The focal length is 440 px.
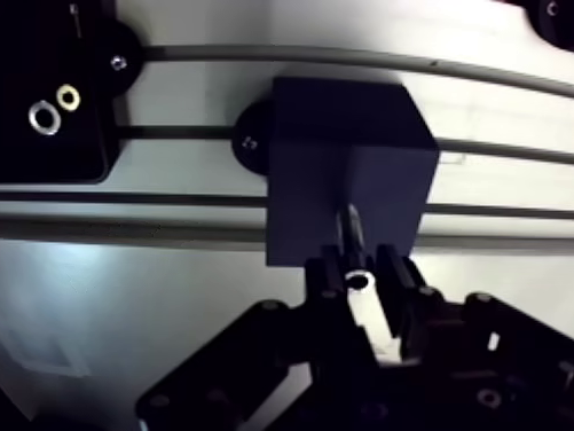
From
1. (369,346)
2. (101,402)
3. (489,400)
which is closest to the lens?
(489,400)

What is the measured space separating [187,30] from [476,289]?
0.285 meters

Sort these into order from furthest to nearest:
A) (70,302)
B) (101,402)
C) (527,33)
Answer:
(101,402)
(70,302)
(527,33)

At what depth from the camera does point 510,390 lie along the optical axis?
0.084 m

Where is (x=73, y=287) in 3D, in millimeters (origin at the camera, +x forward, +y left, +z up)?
(325, 173, -58)

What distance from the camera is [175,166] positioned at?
269 millimetres

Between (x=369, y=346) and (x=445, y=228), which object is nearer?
(x=369, y=346)

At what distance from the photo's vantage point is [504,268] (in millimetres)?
316

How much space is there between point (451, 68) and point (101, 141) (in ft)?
0.696

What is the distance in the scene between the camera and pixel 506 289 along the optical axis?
0.332m

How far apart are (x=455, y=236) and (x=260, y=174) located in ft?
0.509

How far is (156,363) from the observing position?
393 millimetres

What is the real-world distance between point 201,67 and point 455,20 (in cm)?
14.3

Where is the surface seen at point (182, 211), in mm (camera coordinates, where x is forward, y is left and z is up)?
(292, 70, 3)

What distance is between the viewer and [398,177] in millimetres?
189

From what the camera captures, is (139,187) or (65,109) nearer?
(65,109)

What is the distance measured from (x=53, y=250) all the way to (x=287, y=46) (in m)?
0.223

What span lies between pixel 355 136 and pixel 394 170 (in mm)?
22

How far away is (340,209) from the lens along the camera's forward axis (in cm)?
19.8

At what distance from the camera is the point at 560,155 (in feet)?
0.884

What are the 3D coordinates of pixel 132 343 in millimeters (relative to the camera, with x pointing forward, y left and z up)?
(371, 140, -116)

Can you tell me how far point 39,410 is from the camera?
0.483 metres

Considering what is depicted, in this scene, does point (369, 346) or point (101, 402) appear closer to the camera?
point (369, 346)
